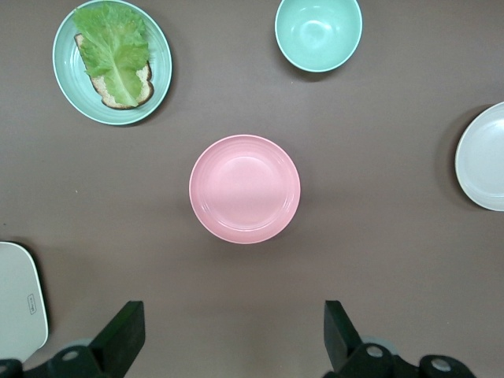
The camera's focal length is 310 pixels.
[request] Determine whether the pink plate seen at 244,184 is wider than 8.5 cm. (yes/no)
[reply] Yes.
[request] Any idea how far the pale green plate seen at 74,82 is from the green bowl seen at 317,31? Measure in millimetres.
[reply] About 425 mm apart.
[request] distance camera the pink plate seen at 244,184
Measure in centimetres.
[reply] 56.5 cm, roughly.
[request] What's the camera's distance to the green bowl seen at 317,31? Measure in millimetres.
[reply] It's 506 mm away.
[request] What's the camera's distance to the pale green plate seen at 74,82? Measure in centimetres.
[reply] About 52.5 cm from the camera.
